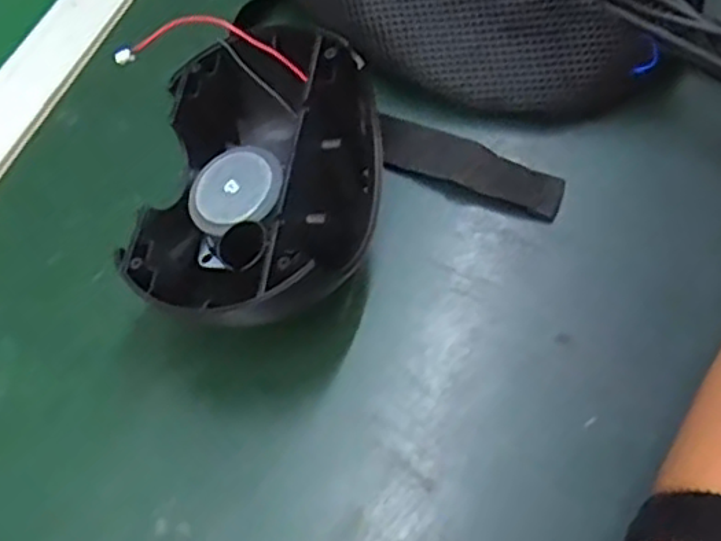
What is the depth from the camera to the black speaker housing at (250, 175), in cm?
34.2
